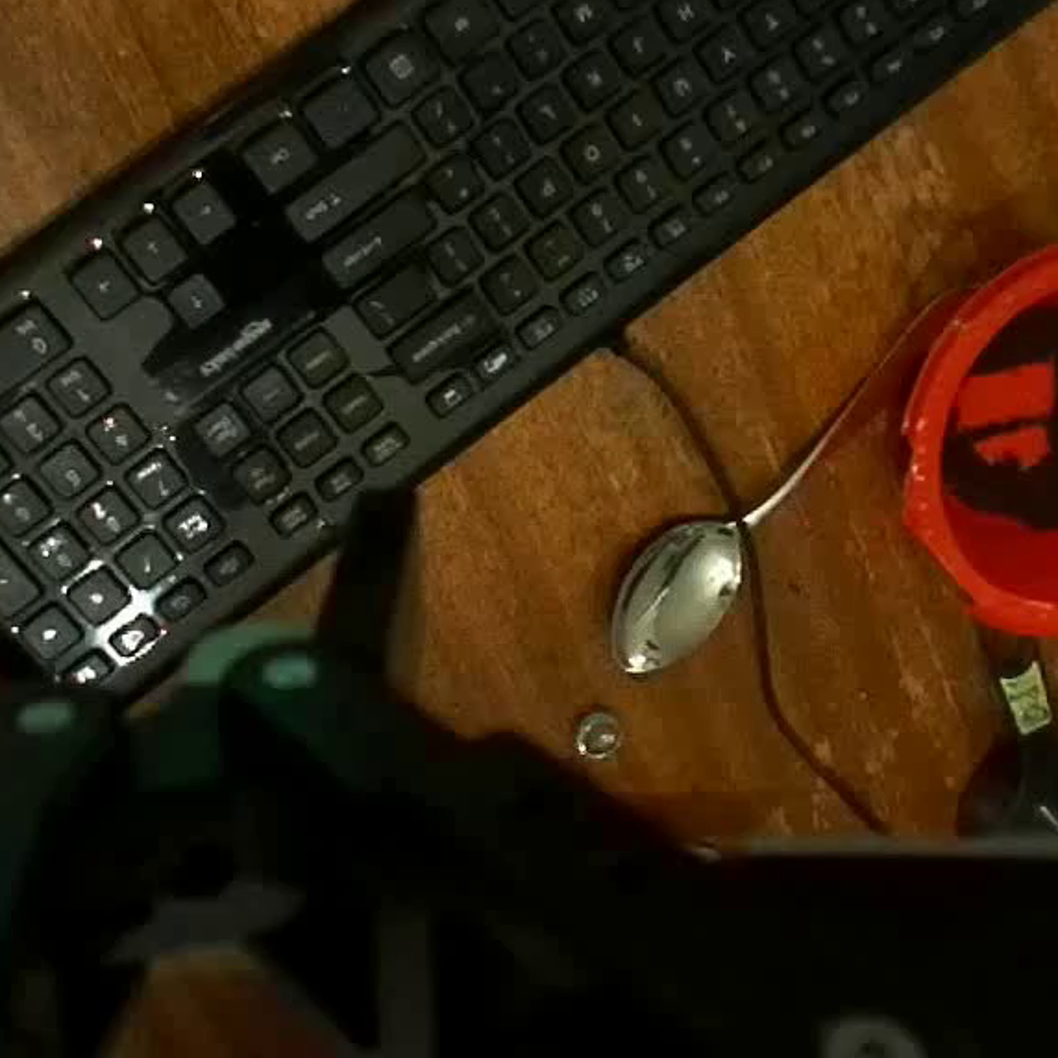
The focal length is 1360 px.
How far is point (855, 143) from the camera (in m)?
0.474
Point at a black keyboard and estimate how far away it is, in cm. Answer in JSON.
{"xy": [296, 306], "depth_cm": 43.6}
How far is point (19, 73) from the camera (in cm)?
41.6
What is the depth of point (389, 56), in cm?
43.1
